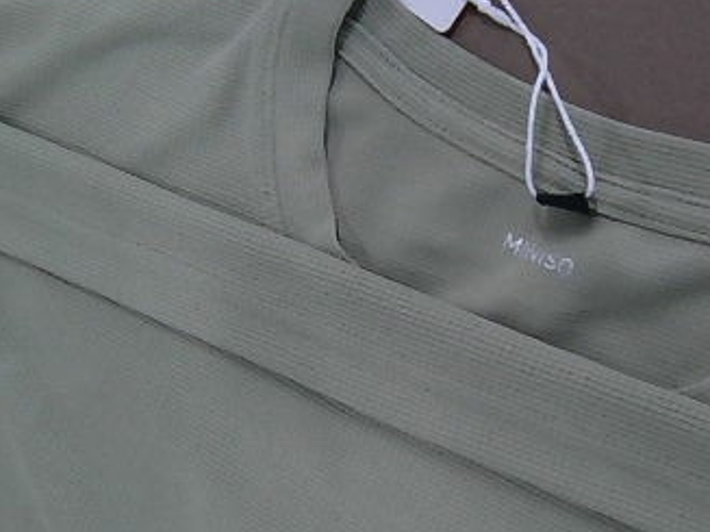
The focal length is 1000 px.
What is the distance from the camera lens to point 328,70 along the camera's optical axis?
0.325 meters

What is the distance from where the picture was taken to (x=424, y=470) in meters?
0.308

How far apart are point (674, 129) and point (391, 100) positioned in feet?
0.284

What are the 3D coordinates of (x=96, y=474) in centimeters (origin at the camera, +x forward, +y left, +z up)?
(35.3, 8.9, -7.2)

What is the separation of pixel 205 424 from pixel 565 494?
0.121 m

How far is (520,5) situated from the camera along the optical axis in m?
0.301

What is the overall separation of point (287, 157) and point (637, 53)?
112 millimetres

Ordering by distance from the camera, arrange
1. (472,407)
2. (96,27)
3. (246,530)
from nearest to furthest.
(472,407) → (246,530) → (96,27)

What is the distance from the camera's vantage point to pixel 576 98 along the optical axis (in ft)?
0.961

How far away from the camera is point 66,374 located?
0.359m

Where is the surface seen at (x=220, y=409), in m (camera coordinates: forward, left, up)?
(0.333, 0.044, -0.047)

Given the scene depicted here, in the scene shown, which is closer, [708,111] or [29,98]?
[708,111]

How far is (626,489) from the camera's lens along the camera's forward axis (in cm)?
28.2

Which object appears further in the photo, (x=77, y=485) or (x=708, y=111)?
(x=77, y=485)

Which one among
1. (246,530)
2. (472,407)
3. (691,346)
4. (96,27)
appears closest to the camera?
(691,346)

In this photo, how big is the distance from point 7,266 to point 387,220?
14.5 centimetres

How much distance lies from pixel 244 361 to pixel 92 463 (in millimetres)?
70

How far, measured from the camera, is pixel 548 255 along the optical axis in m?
0.294

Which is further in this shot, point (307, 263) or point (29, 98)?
point (29, 98)

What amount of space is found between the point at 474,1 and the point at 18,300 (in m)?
0.190

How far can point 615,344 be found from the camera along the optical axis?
28.5 cm

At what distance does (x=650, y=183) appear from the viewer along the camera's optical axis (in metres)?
0.284

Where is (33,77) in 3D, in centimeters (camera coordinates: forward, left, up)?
(36.6, 11.0, 6.4)
